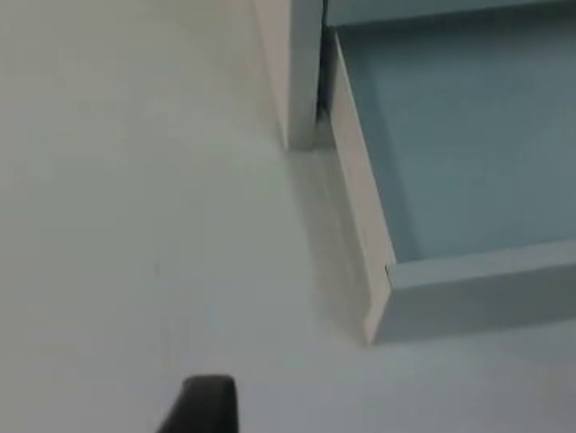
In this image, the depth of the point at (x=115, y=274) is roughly 19.7 in.
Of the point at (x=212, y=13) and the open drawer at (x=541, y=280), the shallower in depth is the open drawer at (x=541, y=280).
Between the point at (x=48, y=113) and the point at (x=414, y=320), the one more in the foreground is the point at (x=414, y=320).
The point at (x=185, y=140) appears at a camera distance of 21.6 in.
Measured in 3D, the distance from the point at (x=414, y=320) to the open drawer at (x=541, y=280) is 2.4 in.
